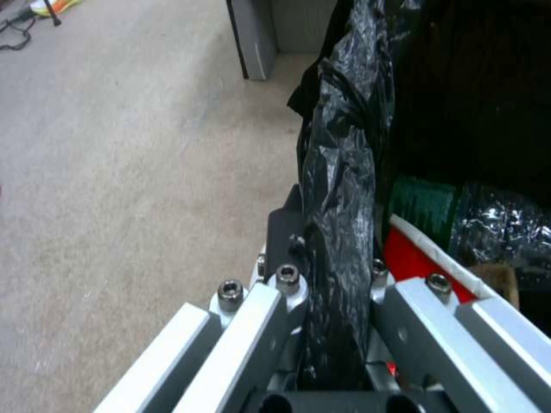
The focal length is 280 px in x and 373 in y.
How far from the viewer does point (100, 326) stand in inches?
19.96

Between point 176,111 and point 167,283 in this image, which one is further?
point 176,111

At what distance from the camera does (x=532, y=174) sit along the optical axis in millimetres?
226

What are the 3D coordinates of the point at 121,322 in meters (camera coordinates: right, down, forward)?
(-0.271, 0.153, 0.502)

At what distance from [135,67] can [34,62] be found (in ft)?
1.844

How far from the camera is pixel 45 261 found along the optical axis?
1.993 ft

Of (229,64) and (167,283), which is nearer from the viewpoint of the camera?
(167,283)

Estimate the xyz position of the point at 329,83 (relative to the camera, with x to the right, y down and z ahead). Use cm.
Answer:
(2.6, -4.3, 12.9)

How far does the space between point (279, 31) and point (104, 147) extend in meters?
0.543

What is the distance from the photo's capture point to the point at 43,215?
2.225 ft

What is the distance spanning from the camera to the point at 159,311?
1.634 ft

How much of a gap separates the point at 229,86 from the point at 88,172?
41.1cm

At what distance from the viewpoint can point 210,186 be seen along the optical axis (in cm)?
62.1

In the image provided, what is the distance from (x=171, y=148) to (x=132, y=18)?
78.5cm

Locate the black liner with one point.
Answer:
(338, 218)

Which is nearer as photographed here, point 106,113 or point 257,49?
point 257,49

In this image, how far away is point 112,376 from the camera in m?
0.459

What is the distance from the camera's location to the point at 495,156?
22.6cm
